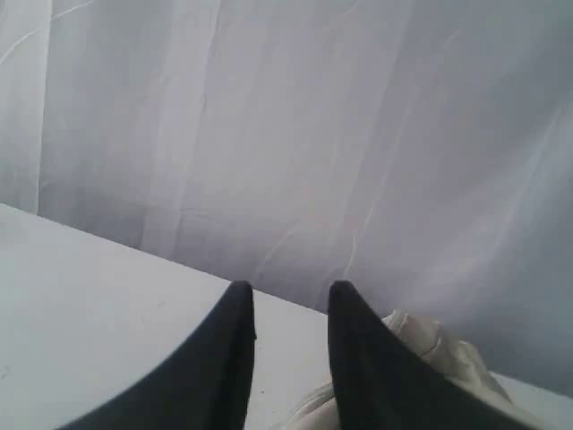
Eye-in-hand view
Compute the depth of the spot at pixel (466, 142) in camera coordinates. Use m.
0.675 m
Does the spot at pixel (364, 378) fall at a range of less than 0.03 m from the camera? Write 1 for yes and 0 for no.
0
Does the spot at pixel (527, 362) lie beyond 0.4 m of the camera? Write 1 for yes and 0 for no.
1
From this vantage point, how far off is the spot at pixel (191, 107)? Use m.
0.721 m
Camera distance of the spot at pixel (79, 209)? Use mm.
822 mm
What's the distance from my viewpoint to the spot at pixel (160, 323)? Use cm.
62.3 cm
